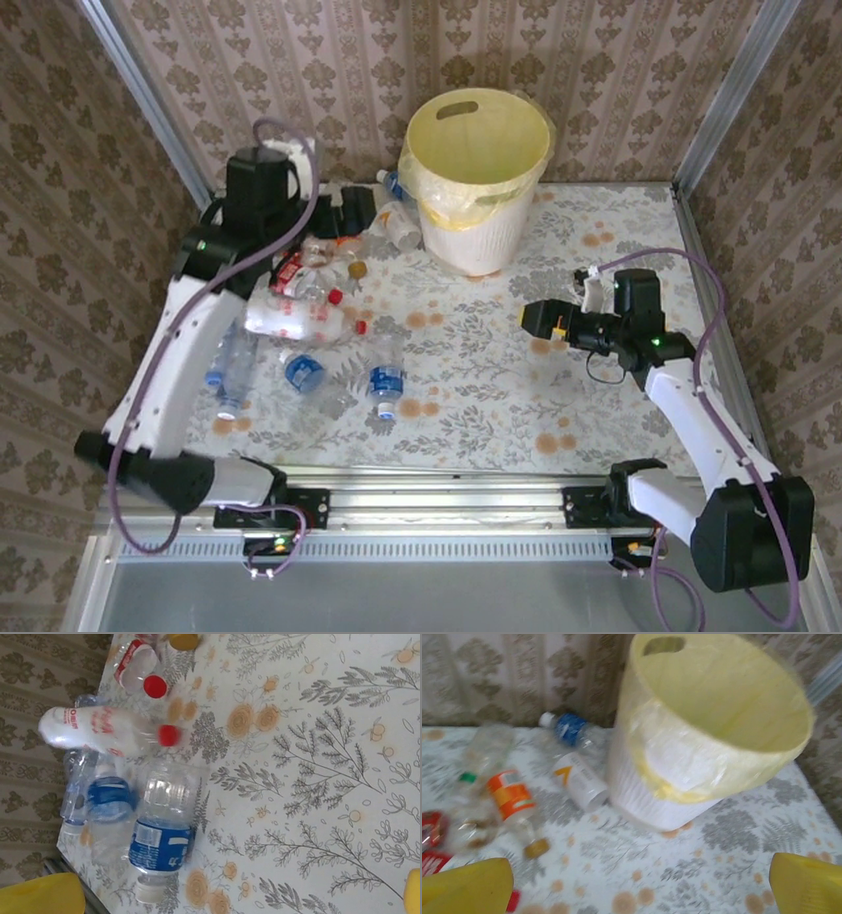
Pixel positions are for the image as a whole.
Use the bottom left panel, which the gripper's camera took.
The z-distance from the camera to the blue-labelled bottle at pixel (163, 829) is thirty-five centimetres.
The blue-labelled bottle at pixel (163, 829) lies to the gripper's left.
